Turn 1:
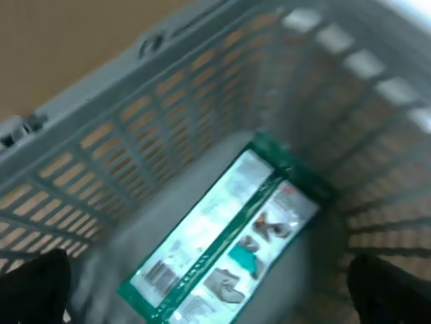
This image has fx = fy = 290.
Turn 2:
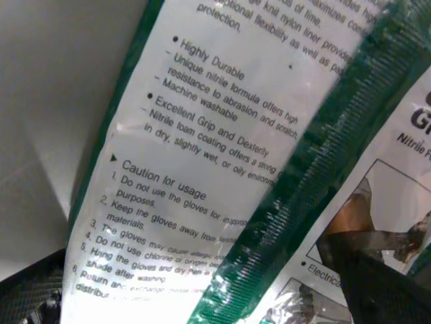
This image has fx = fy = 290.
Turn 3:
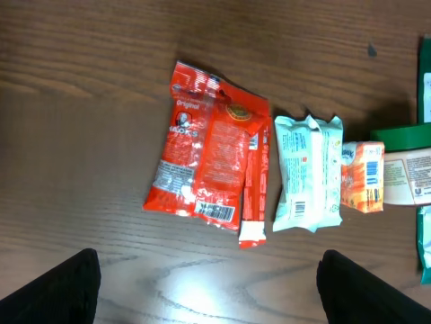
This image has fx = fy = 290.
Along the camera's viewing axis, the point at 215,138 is thirty-one centimetres out.
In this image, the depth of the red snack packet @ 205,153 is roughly thirty-one centimetres.
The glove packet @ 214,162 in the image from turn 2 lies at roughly eight centimetres from the camera.
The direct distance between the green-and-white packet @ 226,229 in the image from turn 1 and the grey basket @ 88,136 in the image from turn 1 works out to twenty-four centimetres.
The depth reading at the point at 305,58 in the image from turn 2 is eight centimetres.
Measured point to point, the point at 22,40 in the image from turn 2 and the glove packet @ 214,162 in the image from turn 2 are five centimetres apart.
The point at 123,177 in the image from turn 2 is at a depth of eight centimetres.
